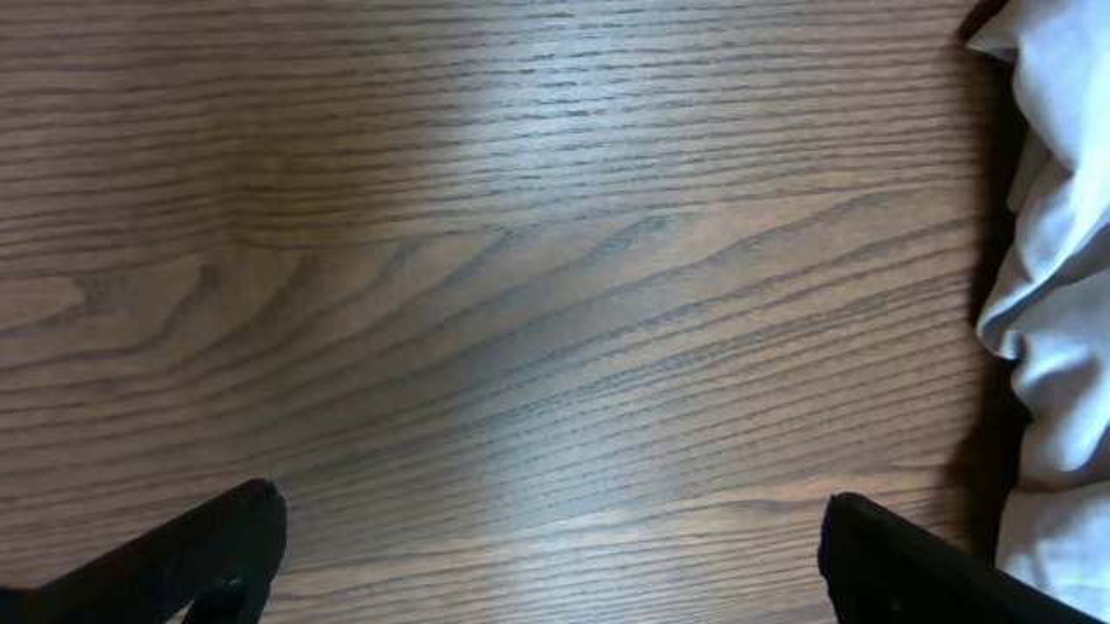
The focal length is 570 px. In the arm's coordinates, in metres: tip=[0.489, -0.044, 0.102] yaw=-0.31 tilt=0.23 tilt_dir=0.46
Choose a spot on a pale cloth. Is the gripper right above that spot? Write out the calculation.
Pale cloth: at (1046, 312)
Going straight down, the gripper lands at: (503, 319)
Error right in the image ≈ 0.212 m
Error up in the image ≈ 0.000 m
Image right, in the arm's axes = (cos(yaw), sin(yaw)) = (cos(-0.31), sin(-0.31)) = (0.952, -0.305)
Image up, in the arm's axes = (-sin(yaw), cos(yaw)) = (0.305, 0.952)
Move = error right * image right + error up * image up = 0.212 * (0.952, -0.305) + 0.000 * (0.305, 0.952) = (0.202, -0.065) m
Target = tip + move = (0.489, -0.044) + (0.202, -0.065) = (0.691, -0.109) m
Distance to move = sqrt(0.202^2 + (-0.065)^2) = 0.212 m
Lined up (within 0.02 m)? 0.212 >= 0.02, so no
